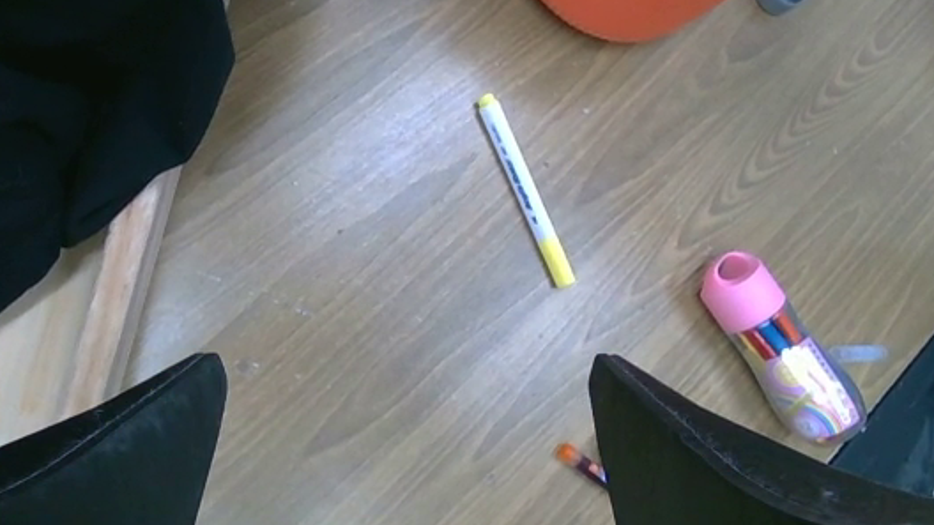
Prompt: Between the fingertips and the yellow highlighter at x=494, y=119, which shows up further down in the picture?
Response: the fingertips

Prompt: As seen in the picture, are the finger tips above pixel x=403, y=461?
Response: yes

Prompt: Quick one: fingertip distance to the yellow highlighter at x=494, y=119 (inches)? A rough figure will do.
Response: 11

